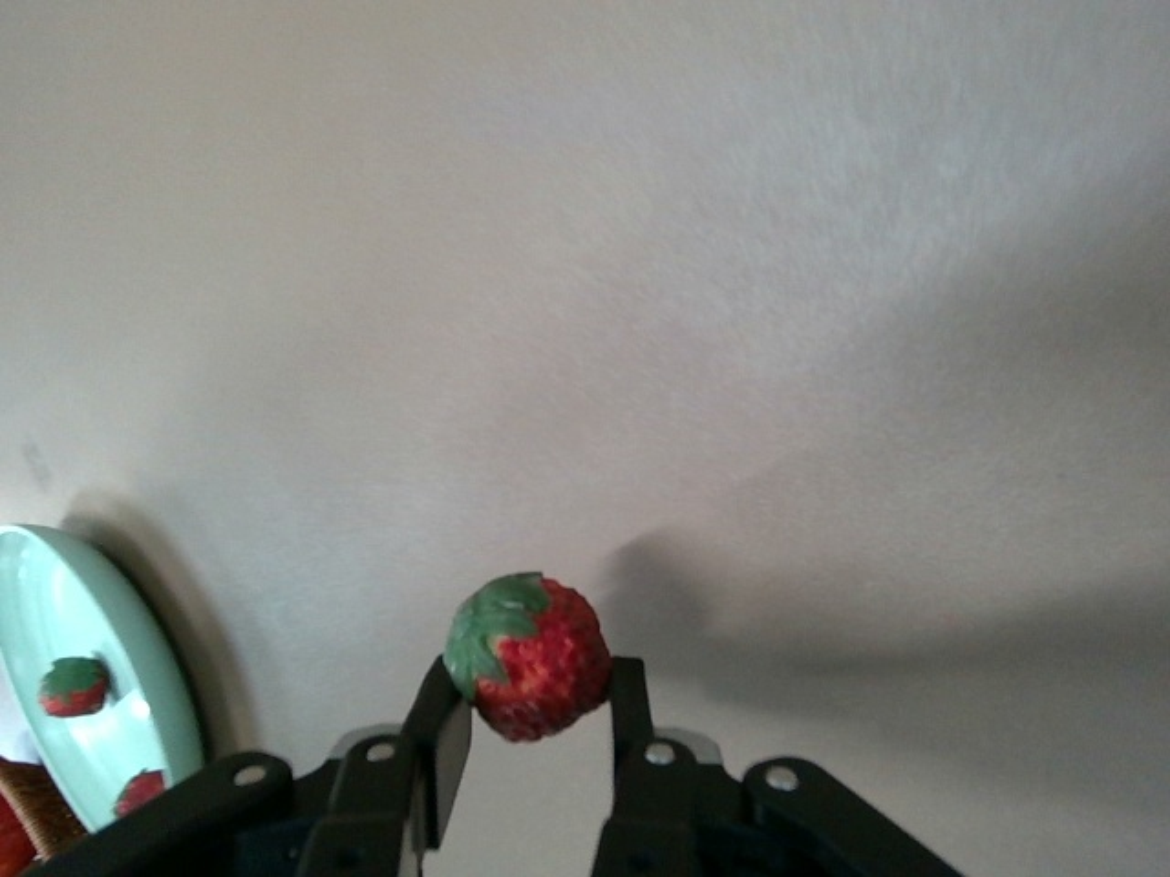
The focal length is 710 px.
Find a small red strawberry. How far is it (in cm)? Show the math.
Location: (532, 653)
Opposite edges: (482, 586), (575, 720)
Size in the image = √((575 − 482)² + (720 − 586)²) = 163 px
Physical size ≈ 3.4 cm
Distance from the camera = focal length × physical size ÷ size in the image = 710 × 3.4 ÷ 163 = 14.8 cm
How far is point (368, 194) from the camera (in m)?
0.200
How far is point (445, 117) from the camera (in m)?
0.178
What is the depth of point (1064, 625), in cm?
12.8
